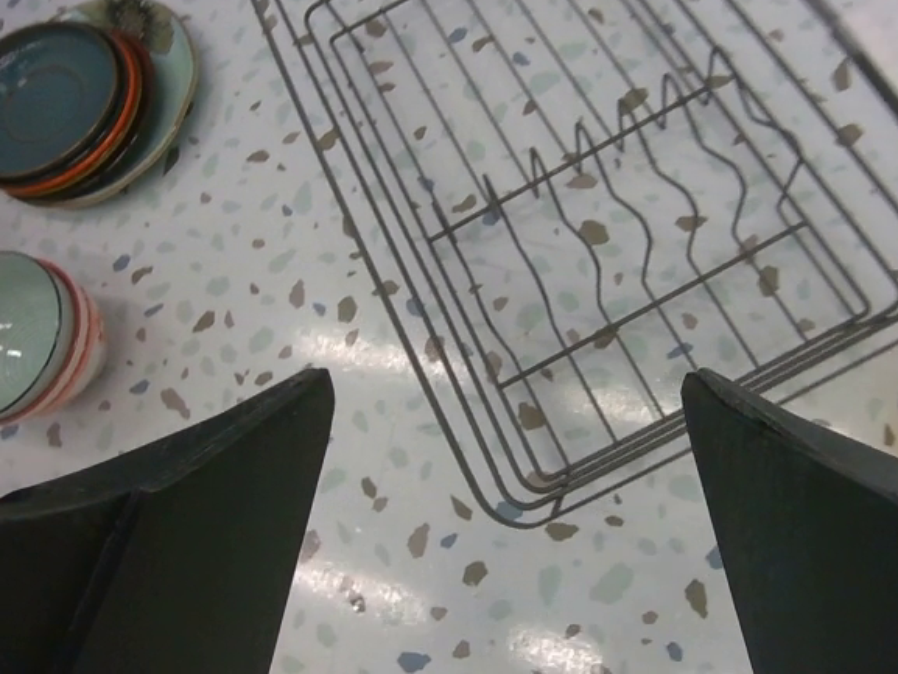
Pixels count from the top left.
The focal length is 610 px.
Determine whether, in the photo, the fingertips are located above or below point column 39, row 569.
Above.

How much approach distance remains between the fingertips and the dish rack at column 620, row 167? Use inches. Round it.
~10 in.

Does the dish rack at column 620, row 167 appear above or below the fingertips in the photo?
Above.

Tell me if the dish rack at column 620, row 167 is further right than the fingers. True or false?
True.

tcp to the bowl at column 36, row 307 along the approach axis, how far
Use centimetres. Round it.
~17 cm.

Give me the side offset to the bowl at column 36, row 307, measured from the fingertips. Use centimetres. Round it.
Left: 30 cm.

